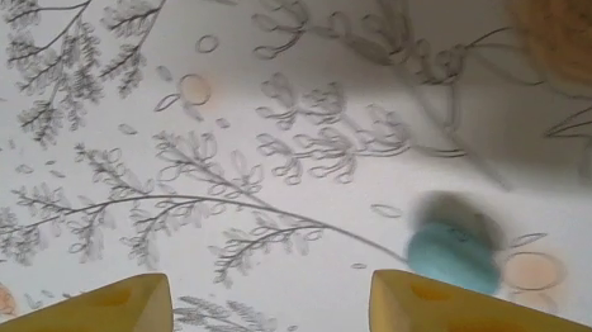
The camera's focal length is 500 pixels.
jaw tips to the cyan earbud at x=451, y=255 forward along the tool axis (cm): 2.1
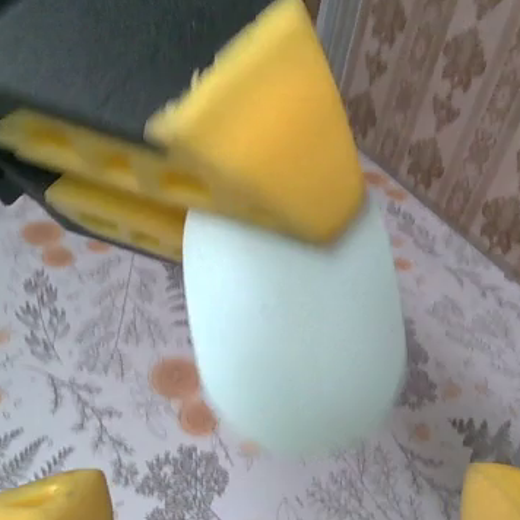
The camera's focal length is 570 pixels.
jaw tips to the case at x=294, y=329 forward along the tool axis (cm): 1.9
